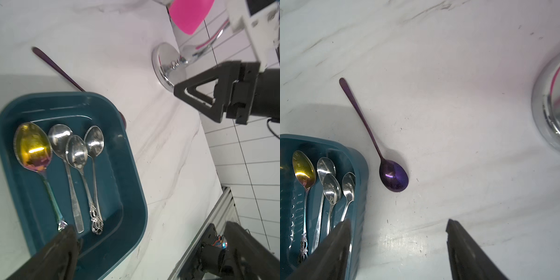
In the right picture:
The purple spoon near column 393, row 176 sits 0.145 meters from the gripper's fingertips.
